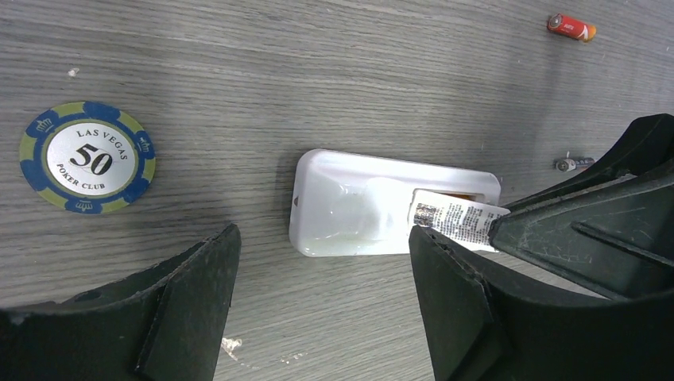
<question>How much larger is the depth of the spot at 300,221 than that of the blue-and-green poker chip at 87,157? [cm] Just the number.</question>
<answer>3.1</answer>
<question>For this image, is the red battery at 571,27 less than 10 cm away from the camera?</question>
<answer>no</answer>
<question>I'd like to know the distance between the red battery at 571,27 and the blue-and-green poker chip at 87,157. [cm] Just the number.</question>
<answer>28.7</answer>
